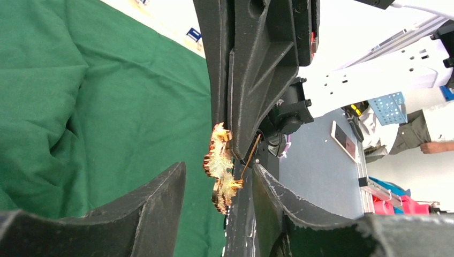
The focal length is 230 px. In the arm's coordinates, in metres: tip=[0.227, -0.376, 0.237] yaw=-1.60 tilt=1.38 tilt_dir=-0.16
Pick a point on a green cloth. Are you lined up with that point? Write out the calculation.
Green cloth: at (106, 115)
Going straight down, the gripper lands at: (218, 167)
Offset right in the image ≈ -0.058 m
Offset up in the image ≈ 0.126 m
Image right, in the arm's axes = (cos(yaw), sin(yaw)) = (cos(-1.60), sin(-1.60)) = (-0.029, -1.000)
Image up, in the arm's axes = (-sin(yaw), cos(yaw)) = (1.000, -0.029)
Move = offset right * image right + offset up * image up = -0.058 * (-0.029, -1.000) + 0.126 * (1.000, -0.029) = (0.128, 0.054) m
Goal = tip + move = (0.227, -0.376) + (0.128, 0.054) = (0.355, -0.322) m
Distance to move = sqrt(0.128^2 + 0.054^2) = 0.139 m
Lined up (within 0.02 m)? 0.139 >= 0.02, so no
